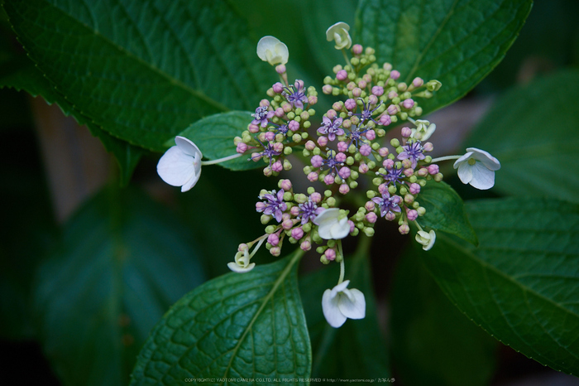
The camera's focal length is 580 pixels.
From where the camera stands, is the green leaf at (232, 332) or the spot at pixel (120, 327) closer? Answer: the green leaf at (232, 332)
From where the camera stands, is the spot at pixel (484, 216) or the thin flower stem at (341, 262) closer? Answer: the thin flower stem at (341, 262)
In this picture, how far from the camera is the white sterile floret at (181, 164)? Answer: 9in
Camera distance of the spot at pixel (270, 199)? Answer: 8in
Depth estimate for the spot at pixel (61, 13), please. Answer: 10in
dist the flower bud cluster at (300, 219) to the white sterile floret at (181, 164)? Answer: 2in
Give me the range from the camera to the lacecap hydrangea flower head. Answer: 8in
